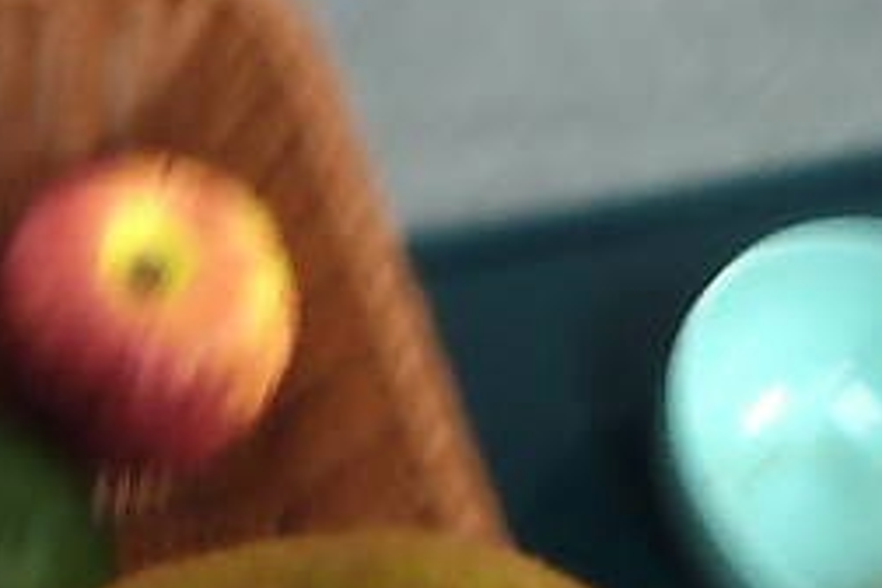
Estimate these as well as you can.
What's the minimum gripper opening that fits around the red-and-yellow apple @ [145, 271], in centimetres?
around 6.4 cm
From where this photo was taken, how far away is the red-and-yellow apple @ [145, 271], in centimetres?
around 34.5 cm
